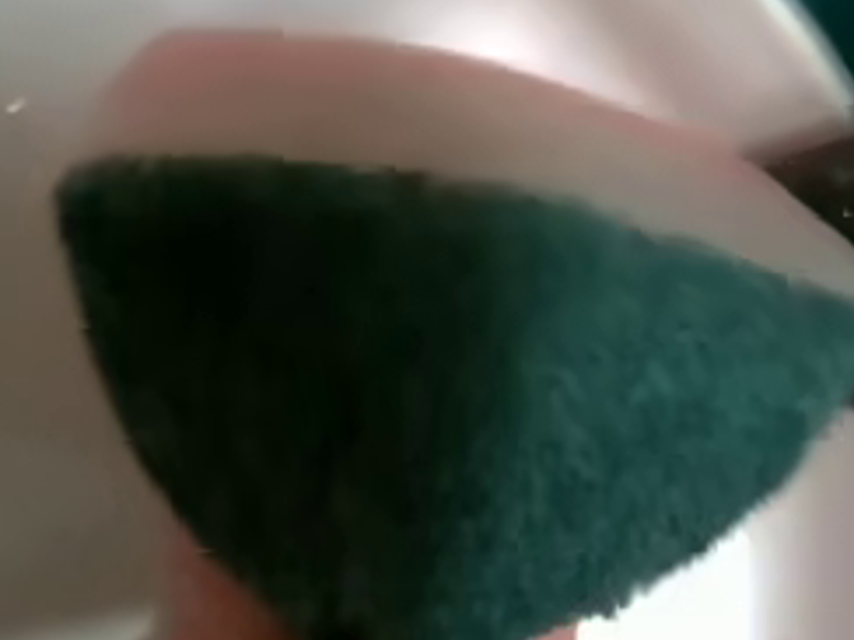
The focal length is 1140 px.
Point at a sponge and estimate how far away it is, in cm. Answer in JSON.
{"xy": [484, 326], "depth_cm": 7.0}
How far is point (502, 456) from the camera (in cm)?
7.1
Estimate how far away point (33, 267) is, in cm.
9.7
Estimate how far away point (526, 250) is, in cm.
6.9
